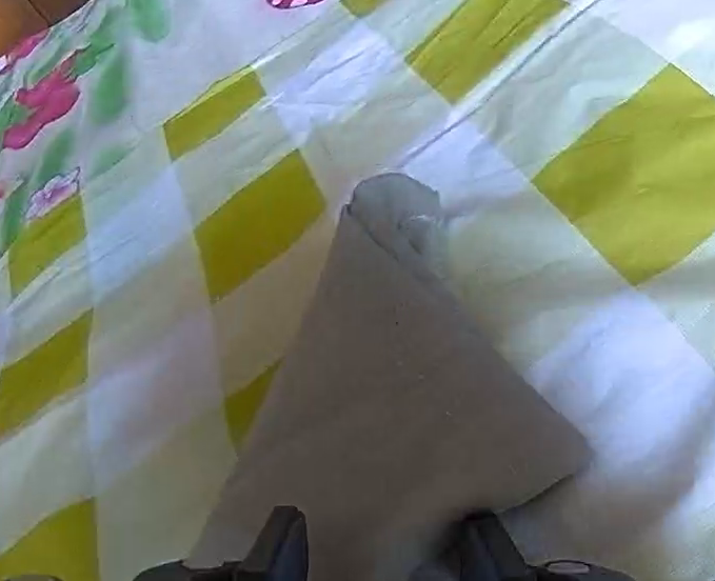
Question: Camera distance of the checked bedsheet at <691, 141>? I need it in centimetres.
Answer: 19.1

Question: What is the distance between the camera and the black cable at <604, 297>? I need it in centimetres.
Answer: Not in frame.

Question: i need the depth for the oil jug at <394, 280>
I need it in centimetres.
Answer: Not visible.

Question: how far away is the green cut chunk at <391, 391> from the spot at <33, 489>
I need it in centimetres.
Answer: Green cut chunk not found.

